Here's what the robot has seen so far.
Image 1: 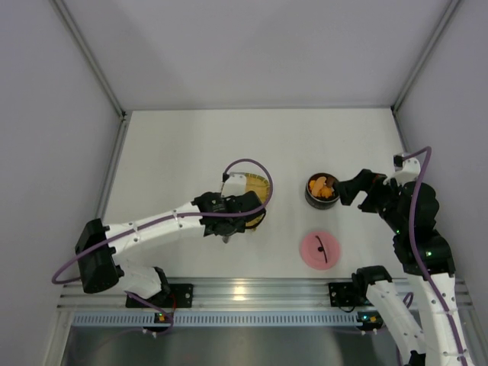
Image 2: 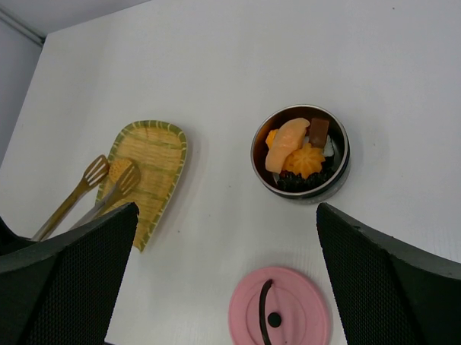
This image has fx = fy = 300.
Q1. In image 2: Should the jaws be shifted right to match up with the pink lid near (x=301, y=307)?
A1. yes

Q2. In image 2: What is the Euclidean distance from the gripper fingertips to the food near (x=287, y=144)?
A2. roughly 0.236 m

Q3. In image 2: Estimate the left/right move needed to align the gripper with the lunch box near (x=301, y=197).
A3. 0.086 m to the right

